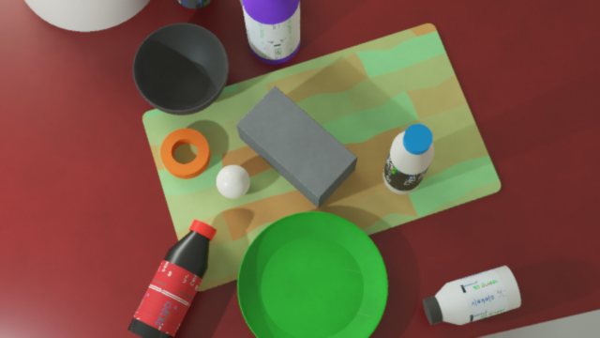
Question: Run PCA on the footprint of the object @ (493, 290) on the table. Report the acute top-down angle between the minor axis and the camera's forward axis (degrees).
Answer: about 17°

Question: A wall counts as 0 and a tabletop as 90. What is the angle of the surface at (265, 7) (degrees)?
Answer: about 28°

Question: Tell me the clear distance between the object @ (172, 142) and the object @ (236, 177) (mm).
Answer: about 22 mm

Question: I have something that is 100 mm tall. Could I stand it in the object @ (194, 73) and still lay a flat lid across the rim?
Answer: no

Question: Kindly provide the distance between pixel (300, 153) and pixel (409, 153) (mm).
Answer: about 140 mm

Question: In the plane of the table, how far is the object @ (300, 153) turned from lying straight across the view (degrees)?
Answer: about 43°

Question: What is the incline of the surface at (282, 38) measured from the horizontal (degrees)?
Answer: about 90°

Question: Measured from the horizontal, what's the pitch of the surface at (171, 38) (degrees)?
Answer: about 69°

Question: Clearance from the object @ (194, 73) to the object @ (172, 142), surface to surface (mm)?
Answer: about 16 mm

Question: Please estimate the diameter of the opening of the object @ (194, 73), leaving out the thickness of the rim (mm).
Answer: about 111 mm

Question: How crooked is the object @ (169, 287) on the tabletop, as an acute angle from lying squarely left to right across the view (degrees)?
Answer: about 65°

